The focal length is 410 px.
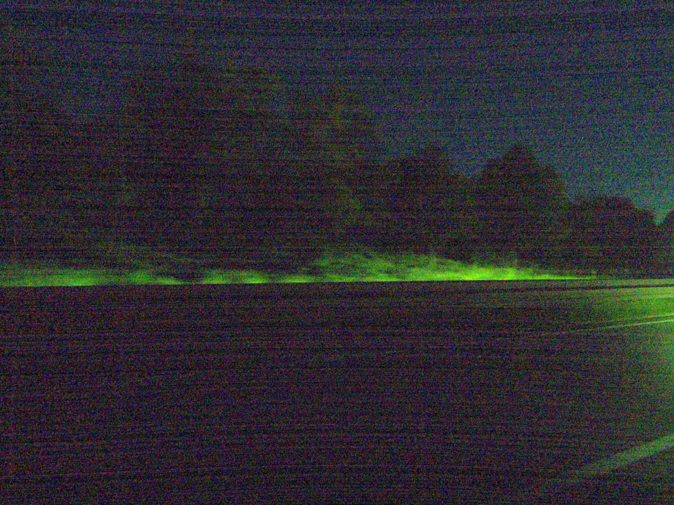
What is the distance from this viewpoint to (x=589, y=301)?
32.6ft

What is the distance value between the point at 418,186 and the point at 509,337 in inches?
1320

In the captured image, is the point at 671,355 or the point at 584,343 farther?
the point at 584,343

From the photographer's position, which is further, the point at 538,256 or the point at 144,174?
the point at 538,256

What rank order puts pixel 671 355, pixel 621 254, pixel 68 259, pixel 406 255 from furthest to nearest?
pixel 621 254 → pixel 406 255 → pixel 68 259 → pixel 671 355

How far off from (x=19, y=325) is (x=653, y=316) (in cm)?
1319

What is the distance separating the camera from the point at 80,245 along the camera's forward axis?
1083 inches

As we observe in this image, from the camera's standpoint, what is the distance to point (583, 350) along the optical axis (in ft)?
21.3

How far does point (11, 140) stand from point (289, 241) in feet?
76.9

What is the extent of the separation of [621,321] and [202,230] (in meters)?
37.3

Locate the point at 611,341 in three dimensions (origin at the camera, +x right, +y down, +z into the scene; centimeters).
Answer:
(492, 154, 715)

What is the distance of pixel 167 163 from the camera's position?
34.3 metres

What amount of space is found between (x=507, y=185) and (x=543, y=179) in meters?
6.55

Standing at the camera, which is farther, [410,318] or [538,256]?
[538,256]

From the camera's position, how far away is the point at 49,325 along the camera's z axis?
5.32m

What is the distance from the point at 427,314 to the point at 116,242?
2637cm

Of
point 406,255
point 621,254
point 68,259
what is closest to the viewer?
point 68,259

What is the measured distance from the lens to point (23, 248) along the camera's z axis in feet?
84.3

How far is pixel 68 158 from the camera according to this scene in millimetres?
36796

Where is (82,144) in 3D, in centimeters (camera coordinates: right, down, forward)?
(-2007, -821, 3415)

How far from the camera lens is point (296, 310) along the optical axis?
6.67m

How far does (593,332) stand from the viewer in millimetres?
8011

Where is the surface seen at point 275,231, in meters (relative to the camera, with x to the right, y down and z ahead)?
(-5.39, -1.82, 37.07)
